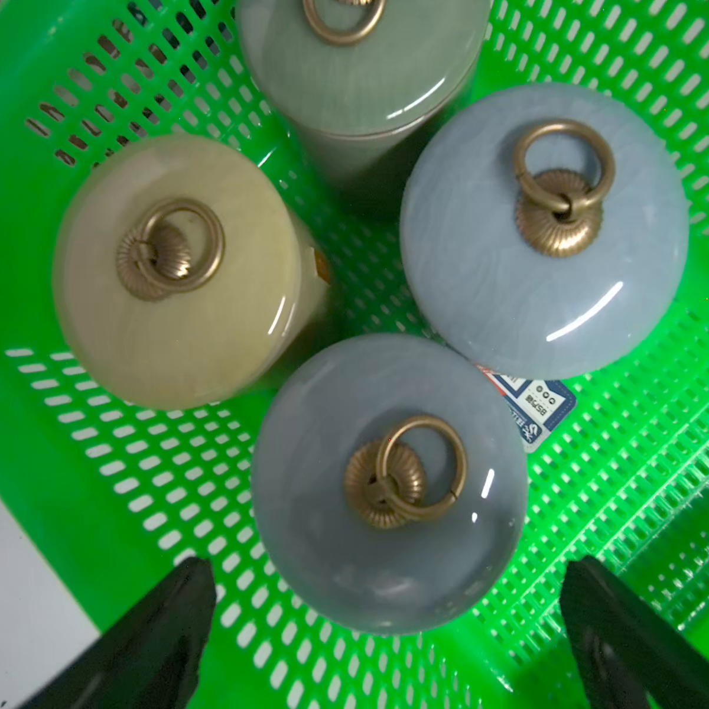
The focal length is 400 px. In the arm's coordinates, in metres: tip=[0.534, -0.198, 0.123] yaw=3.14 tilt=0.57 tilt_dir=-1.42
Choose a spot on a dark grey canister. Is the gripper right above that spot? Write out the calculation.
Dark grey canister: at (387, 484)
Spot straight below the gripper: (393, 556)
Gap right in the picture: about -0.001 m
Gap up in the picture: about 0.018 m
Picture right, in the arm's axes = (cos(yaw), sin(yaw)) = (cos(3.14), sin(3.14)) = (-1.000, 0.002)
Picture up, in the arm's axes = (-sin(yaw), cos(yaw)) = (-0.002, -1.000)
Move = gap right * picture right + gap up * picture up = -0.001 * (-1.000, 0.002) + 0.018 * (-0.002, -1.000) = (0.001, -0.018) m
New position = tip + move = (0.534, -0.198) + (0.001, -0.018) = (0.535, -0.216) m
Distance to move = sqrt(0.001^2 + (-0.018)^2) = 0.018 m
Lined up (within 0.02 m)? 0.018 < 0.02, so yes
